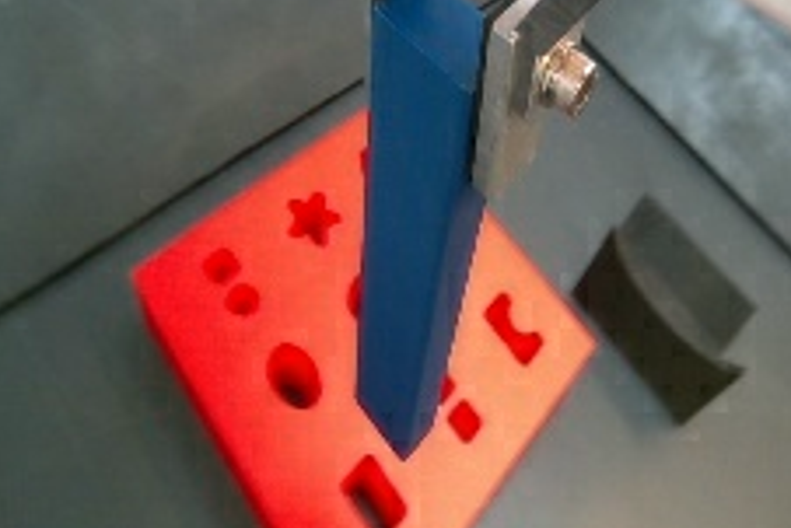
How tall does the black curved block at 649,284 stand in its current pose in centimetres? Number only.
6.3
